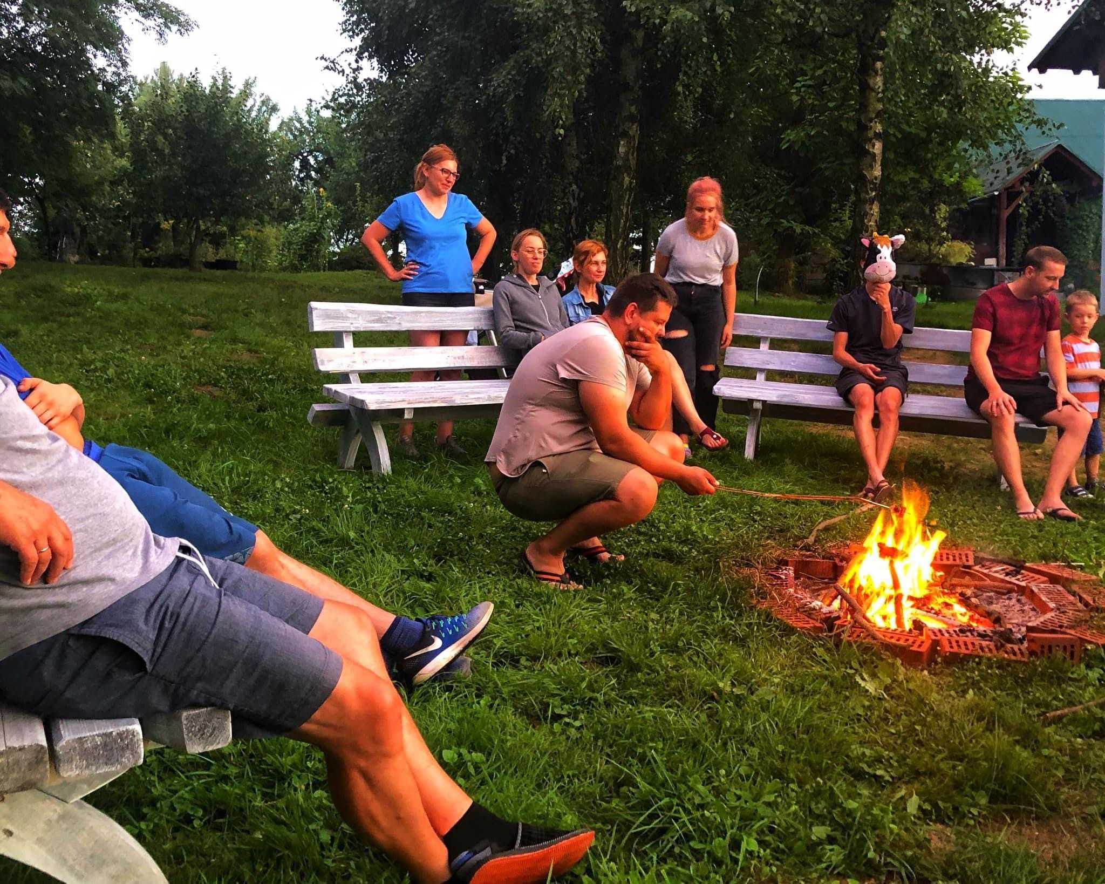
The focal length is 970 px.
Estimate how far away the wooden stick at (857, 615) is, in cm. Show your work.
Endpoints: (837, 583), (878, 641)
True span ≈ 27.5 cm
Apparent span = √((878 - 837)² + (641 - 583)²) = 71 px
Depth = focal length × true span / apparent span = 970 × 27.5 / 71 = 375.7 cm
